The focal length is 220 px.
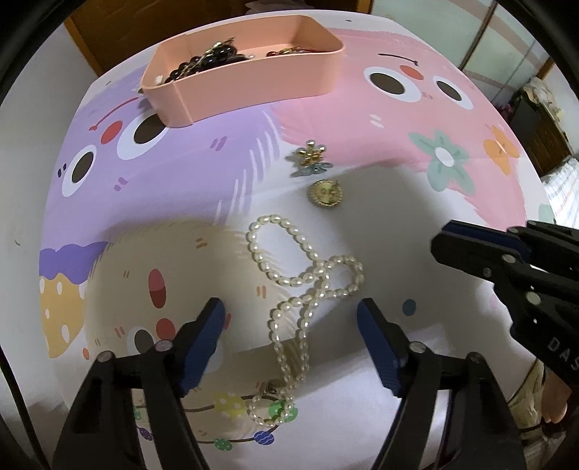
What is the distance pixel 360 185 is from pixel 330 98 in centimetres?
9.4

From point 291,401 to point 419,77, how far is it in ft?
1.16

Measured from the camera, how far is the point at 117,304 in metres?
0.12

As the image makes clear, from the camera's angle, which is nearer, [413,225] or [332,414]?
[332,414]

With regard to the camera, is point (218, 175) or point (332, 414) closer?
point (332, 414)

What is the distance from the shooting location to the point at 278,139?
0.496 feet

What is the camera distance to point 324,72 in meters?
0.14

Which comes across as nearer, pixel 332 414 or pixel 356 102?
pixel 332 414

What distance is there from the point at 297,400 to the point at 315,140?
17.5cm

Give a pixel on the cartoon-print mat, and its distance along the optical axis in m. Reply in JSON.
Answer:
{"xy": [203, 170], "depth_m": 0.145}

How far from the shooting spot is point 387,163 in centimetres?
14.6

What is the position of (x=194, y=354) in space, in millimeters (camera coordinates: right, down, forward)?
(-37, 43, 75)

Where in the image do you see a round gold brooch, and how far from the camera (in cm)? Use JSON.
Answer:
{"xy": [325, 193], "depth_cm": 13.6}

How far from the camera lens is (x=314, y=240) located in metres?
0.13

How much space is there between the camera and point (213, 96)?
139mm

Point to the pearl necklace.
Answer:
(298,282)

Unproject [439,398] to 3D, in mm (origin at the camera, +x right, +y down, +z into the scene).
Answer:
(109, 110, 104)

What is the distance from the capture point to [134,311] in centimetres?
12.1

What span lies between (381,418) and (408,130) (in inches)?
8.85

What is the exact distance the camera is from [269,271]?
126mm

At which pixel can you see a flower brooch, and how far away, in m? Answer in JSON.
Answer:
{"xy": [311, 159], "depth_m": 0.135}
